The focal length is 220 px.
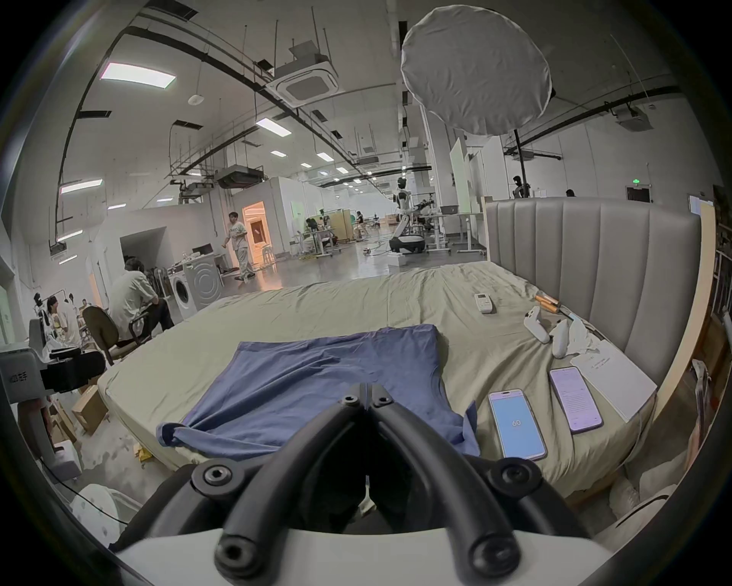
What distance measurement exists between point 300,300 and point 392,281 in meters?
0.475

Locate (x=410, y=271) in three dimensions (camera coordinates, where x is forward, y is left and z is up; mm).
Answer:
(1210, -249, 121)

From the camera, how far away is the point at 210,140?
5005mm

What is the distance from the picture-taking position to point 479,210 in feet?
10.799

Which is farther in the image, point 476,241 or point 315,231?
point 315,231

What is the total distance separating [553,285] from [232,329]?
50.76 inches

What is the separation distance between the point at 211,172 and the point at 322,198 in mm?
4523

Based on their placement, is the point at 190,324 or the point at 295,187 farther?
the point at 295,187

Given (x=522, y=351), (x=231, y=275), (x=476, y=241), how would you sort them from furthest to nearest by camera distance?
1. (x=231, y=275)
2. (x=476, y=241)
3. (x=522, y=351)

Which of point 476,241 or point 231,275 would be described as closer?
point 476,241

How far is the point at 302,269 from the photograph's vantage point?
16.184ft

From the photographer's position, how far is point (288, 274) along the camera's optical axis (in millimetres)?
4622

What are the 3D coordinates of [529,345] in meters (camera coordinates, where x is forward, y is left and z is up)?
(0.422, -0.400, -0.129)

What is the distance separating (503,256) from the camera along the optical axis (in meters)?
0.940

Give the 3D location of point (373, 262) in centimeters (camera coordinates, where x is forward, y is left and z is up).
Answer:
(417.0, -14.6, 59.2)

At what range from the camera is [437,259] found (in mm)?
3491

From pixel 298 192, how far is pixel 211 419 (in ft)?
27.901

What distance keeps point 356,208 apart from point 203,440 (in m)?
8.208

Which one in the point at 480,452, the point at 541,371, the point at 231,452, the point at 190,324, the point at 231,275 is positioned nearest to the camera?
the point at 480,452

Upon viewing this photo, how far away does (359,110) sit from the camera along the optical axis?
5.851m

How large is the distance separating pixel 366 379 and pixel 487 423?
0.260 metres

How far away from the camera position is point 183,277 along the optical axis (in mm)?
2164

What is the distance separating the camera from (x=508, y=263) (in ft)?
2.940
